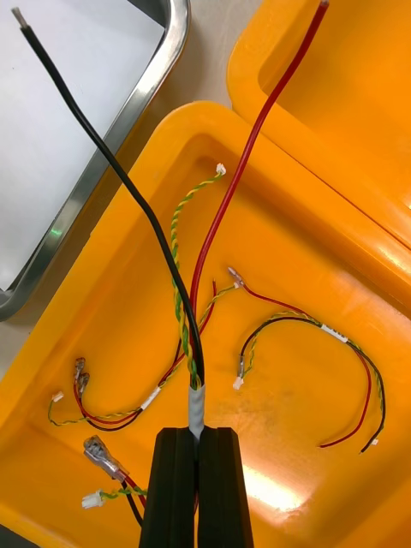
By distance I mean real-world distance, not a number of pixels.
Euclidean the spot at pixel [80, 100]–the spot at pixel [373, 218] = 19.7 centimeters
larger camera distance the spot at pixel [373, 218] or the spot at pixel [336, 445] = the spot at pixel [336, 445]
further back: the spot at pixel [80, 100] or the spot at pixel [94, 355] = the spot at pixel [94, 355]
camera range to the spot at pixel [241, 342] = 26.4 centimeters
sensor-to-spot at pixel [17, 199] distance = 24.3 centimeters
